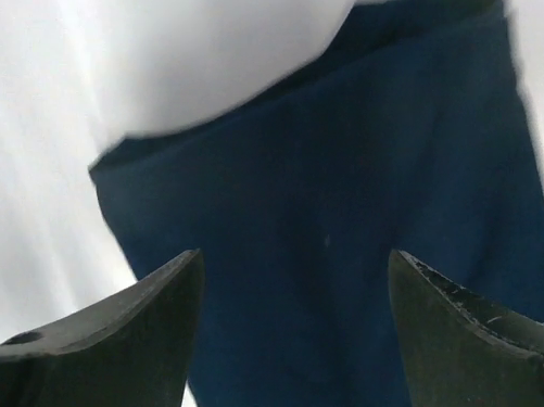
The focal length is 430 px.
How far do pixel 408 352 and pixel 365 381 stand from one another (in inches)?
7.13

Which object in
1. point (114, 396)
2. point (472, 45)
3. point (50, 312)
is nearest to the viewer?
point (114, 396)

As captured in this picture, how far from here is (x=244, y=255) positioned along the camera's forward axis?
0.928 ft

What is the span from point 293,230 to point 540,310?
16.3cm

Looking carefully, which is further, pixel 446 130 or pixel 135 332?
pixel 446 130

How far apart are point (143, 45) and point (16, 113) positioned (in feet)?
0.388

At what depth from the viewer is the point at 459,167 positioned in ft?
0.822

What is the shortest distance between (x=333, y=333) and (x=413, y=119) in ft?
0.472

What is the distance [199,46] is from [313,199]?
0.413 ft

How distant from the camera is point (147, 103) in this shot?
0.302m

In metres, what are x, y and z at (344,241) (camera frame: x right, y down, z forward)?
(0.045, 0.023, 0.266)

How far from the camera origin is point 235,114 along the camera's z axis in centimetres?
27.3

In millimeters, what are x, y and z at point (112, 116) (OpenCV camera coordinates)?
(-114, -62, 311)

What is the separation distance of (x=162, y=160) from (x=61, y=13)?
4.92 inches

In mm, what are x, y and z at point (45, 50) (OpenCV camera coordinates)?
(-162, -110, 314)

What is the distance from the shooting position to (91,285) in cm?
34.7

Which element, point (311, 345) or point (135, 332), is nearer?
point (135, 332)

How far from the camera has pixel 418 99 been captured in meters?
0.240

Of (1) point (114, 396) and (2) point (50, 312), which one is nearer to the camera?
(1) point (114, 396)

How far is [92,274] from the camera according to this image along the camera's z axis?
0.344m

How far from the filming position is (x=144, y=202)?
30.4 centimetres

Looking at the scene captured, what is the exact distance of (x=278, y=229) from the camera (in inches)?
10.80

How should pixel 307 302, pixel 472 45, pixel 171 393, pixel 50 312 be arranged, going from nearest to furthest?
pixel 171 393 → pixel 472 45 → pixel 307 302 → pixel 50 312
